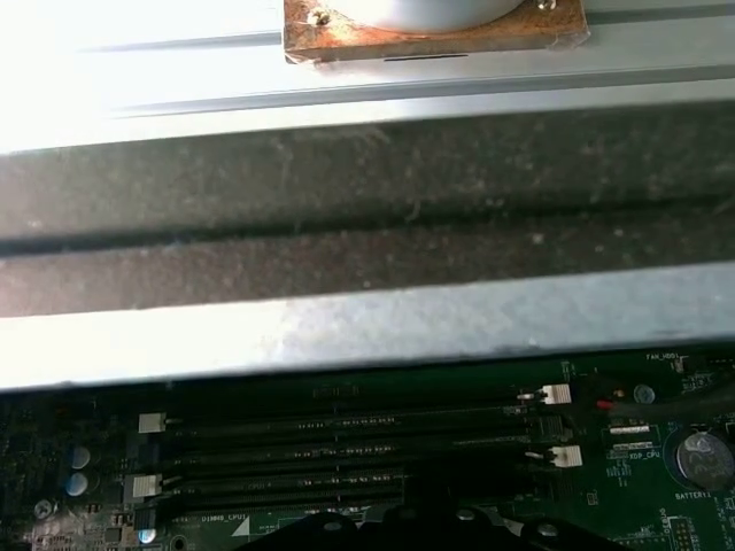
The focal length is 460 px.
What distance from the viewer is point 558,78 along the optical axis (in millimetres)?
236

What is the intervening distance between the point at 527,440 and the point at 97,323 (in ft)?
0.544

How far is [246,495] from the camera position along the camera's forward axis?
16.6cm

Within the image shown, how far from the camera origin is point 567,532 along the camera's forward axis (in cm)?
9.7

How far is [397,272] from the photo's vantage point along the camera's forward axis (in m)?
0.034

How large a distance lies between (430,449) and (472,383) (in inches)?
1.15

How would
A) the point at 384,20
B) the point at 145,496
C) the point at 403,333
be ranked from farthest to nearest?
the point at 384,20
the point at 145,496
the point at 403,333

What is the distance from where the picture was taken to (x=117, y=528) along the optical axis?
0.164 m

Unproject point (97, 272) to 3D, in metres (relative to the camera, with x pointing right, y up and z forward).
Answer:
(-0.020, 0.001, 0.034)

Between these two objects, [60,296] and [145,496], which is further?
[145,496]

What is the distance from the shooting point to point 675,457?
166 millimetres

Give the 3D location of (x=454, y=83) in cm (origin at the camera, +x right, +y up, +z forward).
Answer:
(4.5, 10.2, 23.7)

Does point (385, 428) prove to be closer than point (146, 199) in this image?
No

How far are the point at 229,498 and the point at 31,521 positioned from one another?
0.073m

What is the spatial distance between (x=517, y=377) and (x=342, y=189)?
16.0 cm

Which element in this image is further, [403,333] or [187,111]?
[187,111]

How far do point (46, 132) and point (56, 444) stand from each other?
0.157m

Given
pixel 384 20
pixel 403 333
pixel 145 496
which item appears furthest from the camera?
pixel 384 20

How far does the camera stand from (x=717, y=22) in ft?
0.800

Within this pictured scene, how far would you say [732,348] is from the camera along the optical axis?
0.582 feet

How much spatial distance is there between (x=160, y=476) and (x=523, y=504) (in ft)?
0.421

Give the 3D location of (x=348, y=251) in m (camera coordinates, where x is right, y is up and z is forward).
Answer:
(-0.001, 0.002, 0.034)

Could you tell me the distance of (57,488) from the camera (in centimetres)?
16.8
